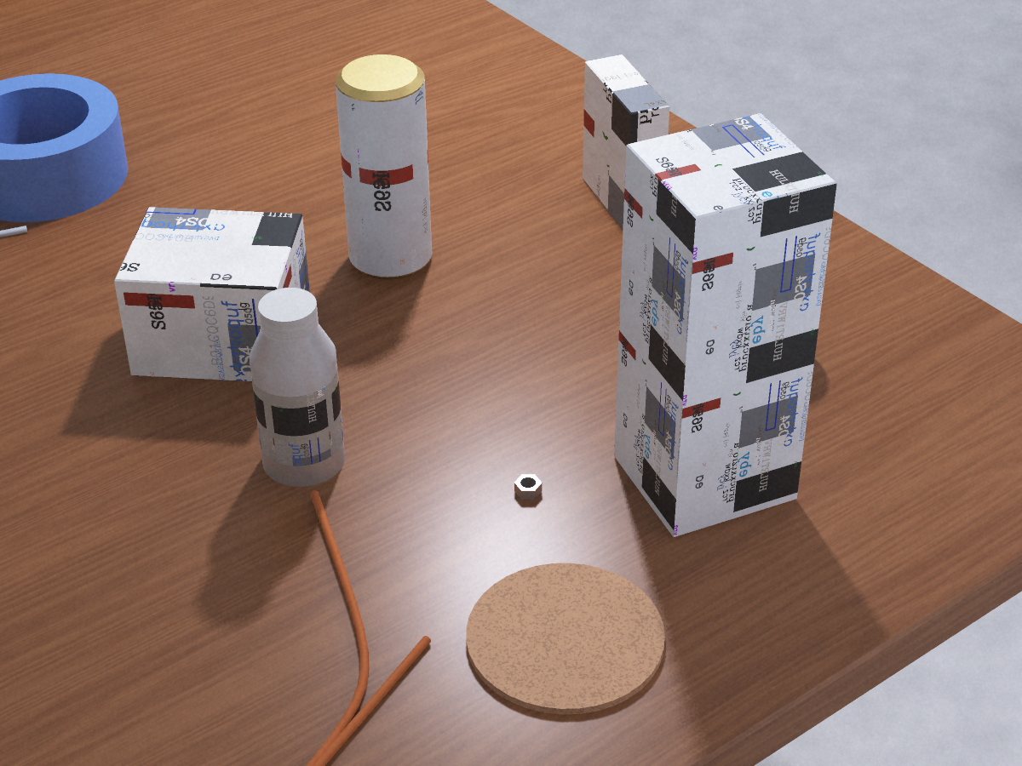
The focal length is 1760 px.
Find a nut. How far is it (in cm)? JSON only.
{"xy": [528, 483], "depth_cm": 95.2}
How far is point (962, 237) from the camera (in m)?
2.34
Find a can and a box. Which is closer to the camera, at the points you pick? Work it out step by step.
Can: at (385, 165), depth ≈ 105.1 cm
Box: at (719, 318), depth ≈ 84.1 cm
Depths: 84.1 < 105.1
Closer to the camera: box
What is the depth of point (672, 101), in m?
2.63
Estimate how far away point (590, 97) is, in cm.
114.9
